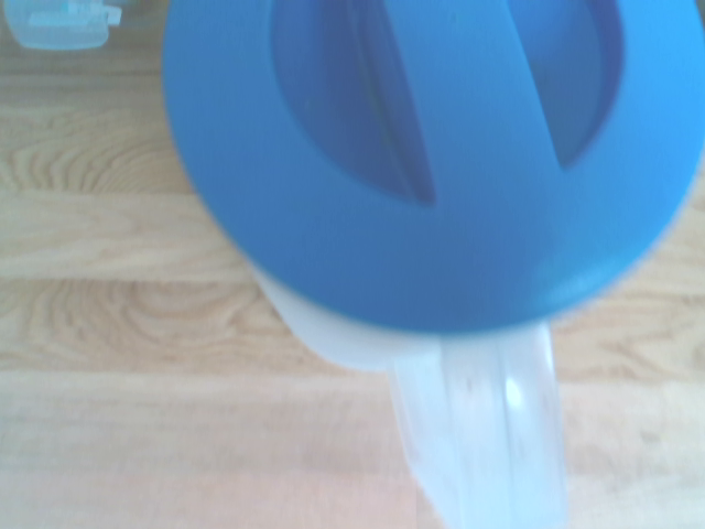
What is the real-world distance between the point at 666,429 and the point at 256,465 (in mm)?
232

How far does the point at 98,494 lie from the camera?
357mm

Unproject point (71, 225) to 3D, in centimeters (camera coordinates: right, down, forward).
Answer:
(-16.1, -1.9, 38.3)

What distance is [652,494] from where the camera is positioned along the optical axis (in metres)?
0.38

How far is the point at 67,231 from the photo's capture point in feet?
1.25

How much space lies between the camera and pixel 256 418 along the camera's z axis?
0.37 metres

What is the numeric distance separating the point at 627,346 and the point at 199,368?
24.5 centimetres

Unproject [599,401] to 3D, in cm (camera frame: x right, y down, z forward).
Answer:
(14.0, 8.2, 38.4)

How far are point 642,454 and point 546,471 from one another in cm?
6.4

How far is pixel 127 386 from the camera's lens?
368 mm

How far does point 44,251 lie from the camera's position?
1.245 feet

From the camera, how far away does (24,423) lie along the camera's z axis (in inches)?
14.22

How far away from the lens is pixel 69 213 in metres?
0.38

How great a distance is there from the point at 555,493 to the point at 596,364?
3.03 inches

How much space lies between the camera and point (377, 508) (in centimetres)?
36.5

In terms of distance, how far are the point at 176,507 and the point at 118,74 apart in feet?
0.82

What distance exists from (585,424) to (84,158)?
32.5 cm

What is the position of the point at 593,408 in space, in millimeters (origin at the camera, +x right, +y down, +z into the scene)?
(136, 85, 382)
